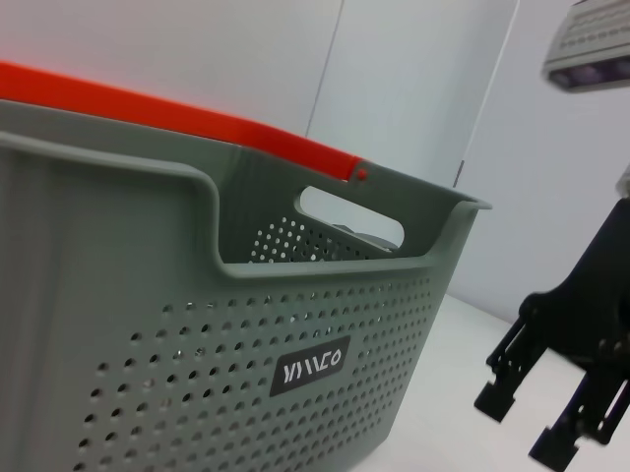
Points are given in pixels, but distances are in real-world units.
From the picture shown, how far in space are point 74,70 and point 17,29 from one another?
0.150 feet

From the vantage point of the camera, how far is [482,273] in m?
0.915

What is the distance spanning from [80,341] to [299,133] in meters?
0.450

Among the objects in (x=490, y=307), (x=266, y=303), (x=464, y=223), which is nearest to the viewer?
(x=266, y=303)

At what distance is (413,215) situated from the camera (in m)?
0.462

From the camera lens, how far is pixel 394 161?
77.6 cm

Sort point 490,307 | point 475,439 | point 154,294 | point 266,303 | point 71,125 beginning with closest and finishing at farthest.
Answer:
1. point 154,294
2. point 266,303
3. point 71,125
4. point 475,439
5. point 490,307

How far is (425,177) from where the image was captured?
0.856 meters

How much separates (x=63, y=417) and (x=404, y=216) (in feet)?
1.043

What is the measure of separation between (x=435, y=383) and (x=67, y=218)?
480 mm

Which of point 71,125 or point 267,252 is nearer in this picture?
point 71,125

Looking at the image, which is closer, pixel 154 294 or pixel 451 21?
pixel 154 294

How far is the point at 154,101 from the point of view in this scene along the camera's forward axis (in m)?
0.470

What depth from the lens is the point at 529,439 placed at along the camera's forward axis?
532 mm

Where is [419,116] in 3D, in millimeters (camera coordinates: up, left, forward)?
(161, -145, 783)

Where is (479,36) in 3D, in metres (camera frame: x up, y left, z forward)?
(0.278, -0.233, 0.826)

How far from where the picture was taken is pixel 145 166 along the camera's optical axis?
0.180 metres

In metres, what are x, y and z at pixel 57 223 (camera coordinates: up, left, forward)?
(0.005, 0.074, 0.177)

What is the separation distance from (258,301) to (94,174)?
0.317 feet

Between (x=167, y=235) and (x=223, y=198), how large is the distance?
0.349m

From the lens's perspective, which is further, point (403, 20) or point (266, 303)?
point (403, 20)

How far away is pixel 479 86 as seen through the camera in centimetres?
87.5

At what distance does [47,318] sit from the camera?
0.187 metres
